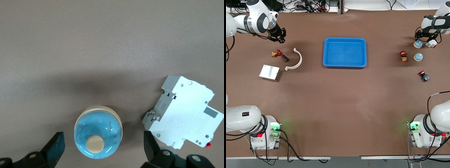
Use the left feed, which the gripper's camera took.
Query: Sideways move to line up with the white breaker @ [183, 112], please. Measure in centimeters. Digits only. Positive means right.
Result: +8.9
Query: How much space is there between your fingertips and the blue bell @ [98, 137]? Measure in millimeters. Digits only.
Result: 17
